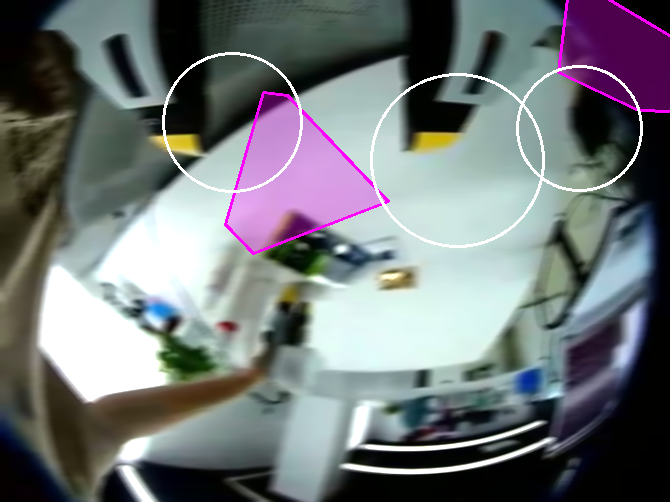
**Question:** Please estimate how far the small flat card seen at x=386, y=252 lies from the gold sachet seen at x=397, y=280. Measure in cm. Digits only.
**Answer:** 7.9

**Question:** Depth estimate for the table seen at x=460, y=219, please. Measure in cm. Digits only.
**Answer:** 23.8

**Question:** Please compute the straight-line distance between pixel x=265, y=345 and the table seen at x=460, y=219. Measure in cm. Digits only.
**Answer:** 35.0

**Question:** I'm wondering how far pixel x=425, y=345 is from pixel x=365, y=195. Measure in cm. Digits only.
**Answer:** 59.2

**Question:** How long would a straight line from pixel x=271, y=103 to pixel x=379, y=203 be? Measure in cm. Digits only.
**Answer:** 16.4

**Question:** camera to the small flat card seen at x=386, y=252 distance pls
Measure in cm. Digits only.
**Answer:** 31.0

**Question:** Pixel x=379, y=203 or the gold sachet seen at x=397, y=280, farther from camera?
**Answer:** gold sachet seen at x=397, y=280

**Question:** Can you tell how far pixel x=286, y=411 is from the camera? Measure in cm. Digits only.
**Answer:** 273.2

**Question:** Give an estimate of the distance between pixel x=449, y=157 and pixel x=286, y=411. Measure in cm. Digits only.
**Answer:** 374.4

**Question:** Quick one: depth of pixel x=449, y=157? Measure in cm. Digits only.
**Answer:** 18.6

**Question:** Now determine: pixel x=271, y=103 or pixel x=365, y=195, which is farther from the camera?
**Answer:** pixel x=365, y=195

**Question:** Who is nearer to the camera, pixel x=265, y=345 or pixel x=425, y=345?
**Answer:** pixel x=265, y=345

